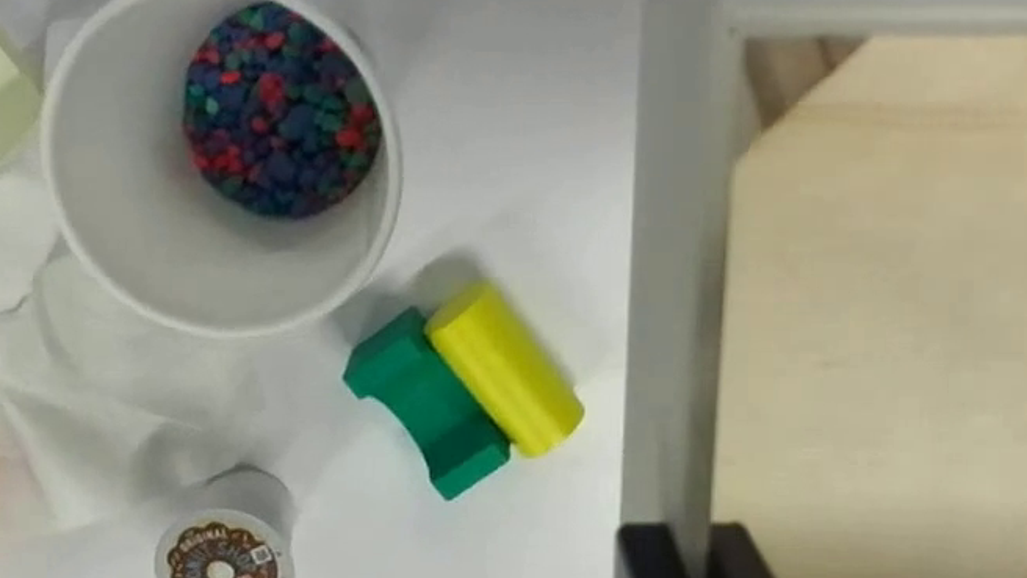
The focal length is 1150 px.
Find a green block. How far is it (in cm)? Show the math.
Pixel: (399, 375)
Endpoints: (374, 335), (476, 483)
Size in pixels = √((476 − 374)² + (483 − 335)²) = 180 px
Physical size ≈ 6.4 cm
Depth = focal length × physical size ÷ size in pixels = 1150 × 6.4 ÷ 180 = 40.9 cm
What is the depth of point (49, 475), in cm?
42.5
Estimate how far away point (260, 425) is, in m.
0.43
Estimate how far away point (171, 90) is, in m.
0.35
